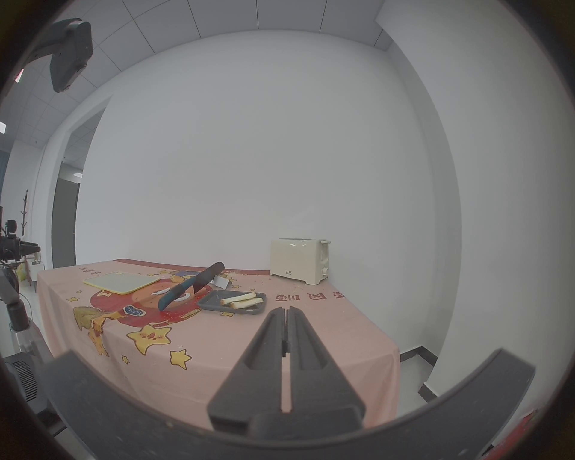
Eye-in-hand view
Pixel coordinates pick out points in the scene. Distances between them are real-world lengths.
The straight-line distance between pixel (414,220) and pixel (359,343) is 92.1 centimeters.
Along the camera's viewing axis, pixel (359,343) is 21.2 centimeters out.
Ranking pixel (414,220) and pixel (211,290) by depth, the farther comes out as pixel (414,220).
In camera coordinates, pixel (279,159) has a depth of 77.7 centimeters.
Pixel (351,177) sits 78.9 centimeters from the camera.
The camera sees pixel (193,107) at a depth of 76.4 centimeters.
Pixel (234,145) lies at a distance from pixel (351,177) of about 66.8 centimeters.
